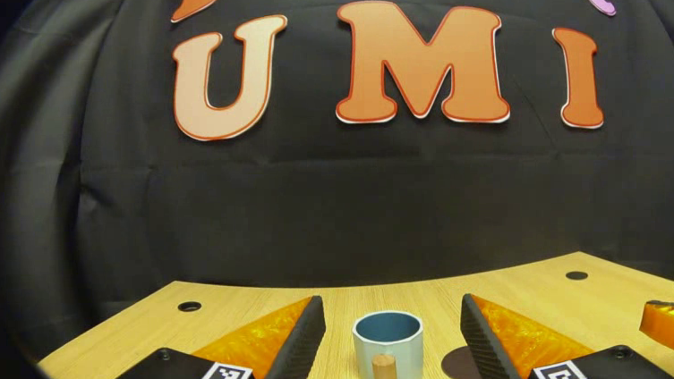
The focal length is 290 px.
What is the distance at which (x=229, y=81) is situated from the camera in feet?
2.059

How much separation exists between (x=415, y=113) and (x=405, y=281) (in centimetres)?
43.1

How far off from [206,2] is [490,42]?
825 mm

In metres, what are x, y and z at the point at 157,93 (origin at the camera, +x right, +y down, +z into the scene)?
(-0.541, -0.307, 0.676)

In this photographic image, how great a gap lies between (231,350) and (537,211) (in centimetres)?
70.9

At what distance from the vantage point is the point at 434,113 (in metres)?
0.588

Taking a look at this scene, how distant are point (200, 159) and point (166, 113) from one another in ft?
0.667

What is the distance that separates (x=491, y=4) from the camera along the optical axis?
544 mm

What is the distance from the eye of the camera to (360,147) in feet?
2.012

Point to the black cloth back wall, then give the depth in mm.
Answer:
(393, 208), 611 mm

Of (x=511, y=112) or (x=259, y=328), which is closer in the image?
(x=259, y=328)

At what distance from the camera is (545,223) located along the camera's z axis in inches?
22.20

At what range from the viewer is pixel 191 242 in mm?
685

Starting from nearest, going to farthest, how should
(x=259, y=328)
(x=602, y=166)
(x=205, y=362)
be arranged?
(x=205, y=362) → (x=259, y=328) → (x=602, y=166)

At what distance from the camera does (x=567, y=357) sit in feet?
0.181

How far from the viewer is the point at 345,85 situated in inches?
23.64

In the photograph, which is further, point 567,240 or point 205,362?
point 567,240

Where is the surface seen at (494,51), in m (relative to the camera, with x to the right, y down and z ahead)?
(0.367, -0.392, 0.546)
